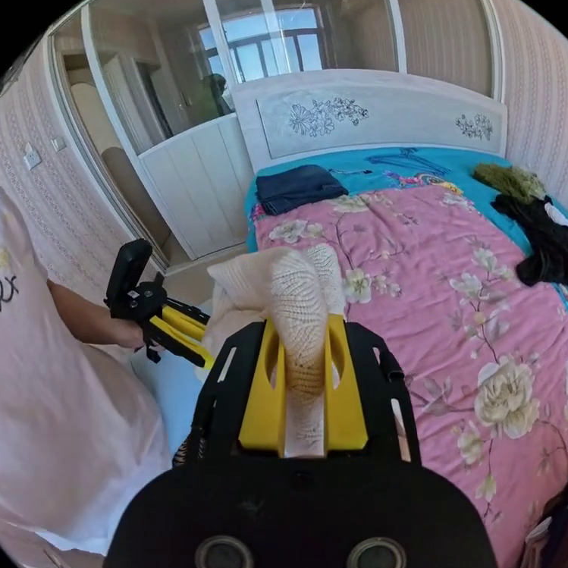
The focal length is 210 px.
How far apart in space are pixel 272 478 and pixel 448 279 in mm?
554

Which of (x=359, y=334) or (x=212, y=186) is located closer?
(x=359, y=334)

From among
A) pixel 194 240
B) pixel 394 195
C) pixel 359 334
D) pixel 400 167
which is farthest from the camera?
pixel 194 240

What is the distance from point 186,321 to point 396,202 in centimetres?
74.3

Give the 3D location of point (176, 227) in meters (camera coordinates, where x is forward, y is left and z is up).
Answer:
(1.436, 0.778, 0.420)

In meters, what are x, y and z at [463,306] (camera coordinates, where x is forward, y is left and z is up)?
(0.371, -0.400, -0.038)

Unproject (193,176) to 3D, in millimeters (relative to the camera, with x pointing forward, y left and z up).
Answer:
(1198, 562, 678)

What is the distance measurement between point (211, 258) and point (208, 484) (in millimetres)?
1768

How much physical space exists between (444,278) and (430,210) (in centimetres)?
32.3

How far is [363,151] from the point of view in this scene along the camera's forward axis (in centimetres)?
102.0

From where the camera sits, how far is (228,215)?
1.470 metres

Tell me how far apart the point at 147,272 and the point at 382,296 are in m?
1.739

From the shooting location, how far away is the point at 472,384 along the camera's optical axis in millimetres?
270

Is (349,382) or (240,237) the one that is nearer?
(349,382)

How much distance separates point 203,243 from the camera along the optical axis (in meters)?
1.601

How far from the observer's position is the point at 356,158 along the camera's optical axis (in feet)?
3.259

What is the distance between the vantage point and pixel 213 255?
169.4 cm

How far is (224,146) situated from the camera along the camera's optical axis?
110.5cm

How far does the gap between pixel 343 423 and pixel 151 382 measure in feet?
1.434

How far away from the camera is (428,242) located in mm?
507

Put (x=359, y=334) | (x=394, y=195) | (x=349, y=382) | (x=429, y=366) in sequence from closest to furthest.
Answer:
(x=349, y=382) → (x=359, y=334) → (x=429, y=366) → (x=394, y=195)

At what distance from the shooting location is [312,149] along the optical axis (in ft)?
3.395

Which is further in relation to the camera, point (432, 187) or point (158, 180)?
point (158, 180)
